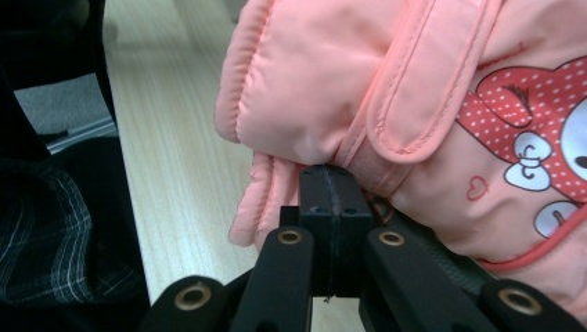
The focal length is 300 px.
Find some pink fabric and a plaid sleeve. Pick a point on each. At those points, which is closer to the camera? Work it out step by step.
Pink fabric: pixel (422, 93), depth: about 8.5 cm
Plaid sleeve: pixel (60, 270), depth: about 21.4 cm
Depths: 8.5 < 21.4
Closer to the camera: pink fabric
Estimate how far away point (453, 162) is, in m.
0.09
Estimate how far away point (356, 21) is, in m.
0.09
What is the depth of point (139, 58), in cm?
26.2
